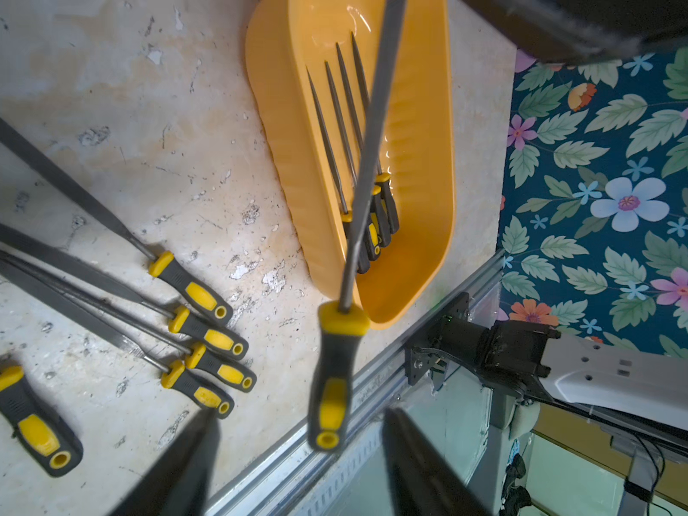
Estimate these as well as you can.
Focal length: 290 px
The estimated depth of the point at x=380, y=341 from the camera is 37.4 centimeters.
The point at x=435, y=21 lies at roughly 23.5 centimeters from the camera.
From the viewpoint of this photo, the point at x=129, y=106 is 14.2 centimeters away.
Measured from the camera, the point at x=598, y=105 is 54.9 centimeters away.
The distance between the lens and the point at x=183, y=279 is 16.8 centimeters.
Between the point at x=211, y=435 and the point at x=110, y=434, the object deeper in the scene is the point at x=110, y=434.
